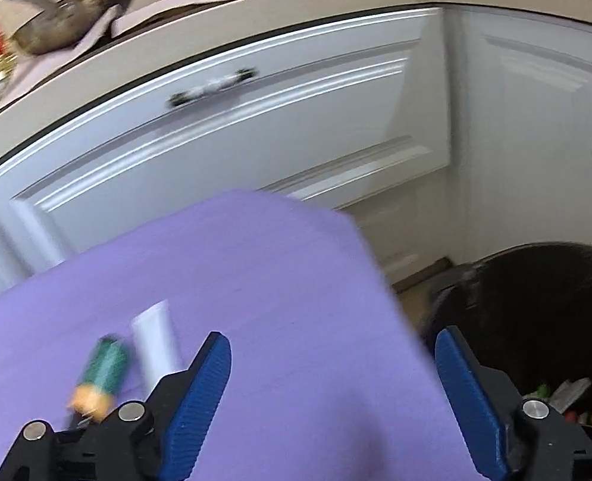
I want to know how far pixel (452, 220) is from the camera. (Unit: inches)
About 31.1 in
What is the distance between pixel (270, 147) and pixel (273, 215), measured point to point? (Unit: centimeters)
About 26.2 cm
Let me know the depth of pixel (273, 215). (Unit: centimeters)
About 29.6 cm
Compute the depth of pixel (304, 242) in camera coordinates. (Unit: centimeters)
About 25.8 cm
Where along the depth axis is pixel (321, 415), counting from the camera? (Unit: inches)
About 5.9 in
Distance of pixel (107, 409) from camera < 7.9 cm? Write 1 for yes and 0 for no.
0
